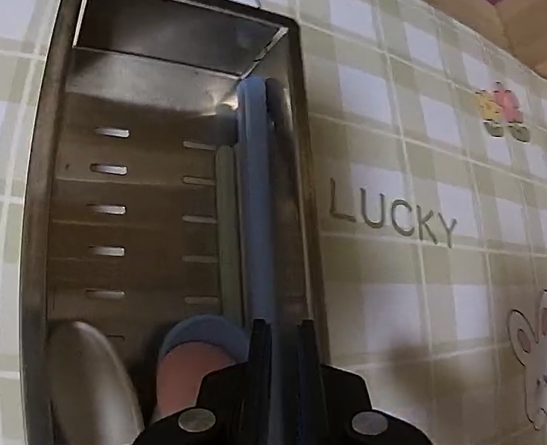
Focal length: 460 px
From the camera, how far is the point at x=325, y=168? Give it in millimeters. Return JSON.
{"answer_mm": 220}
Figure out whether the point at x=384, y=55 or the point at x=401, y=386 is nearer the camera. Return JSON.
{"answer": "point at x=401, y=386"}
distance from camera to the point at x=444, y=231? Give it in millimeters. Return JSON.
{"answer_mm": 252}
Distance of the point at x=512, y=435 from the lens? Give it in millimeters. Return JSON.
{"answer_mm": 243}
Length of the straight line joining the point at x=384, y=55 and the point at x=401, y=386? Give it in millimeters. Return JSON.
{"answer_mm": 196}
